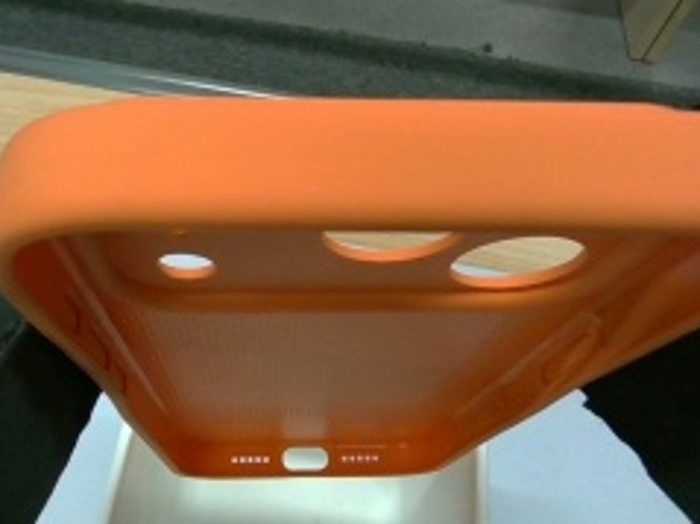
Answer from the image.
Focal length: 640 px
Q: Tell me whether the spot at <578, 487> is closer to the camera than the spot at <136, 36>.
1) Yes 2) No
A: 1) Yes
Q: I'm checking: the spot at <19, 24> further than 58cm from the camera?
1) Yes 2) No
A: 1) Yes
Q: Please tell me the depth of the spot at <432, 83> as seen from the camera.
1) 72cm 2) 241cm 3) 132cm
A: 3) 132cm
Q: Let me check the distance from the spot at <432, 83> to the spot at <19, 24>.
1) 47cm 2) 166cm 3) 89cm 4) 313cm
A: 3) 89cm
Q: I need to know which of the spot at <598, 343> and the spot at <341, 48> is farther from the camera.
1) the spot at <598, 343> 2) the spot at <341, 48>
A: 2) the spot at <341, 48>
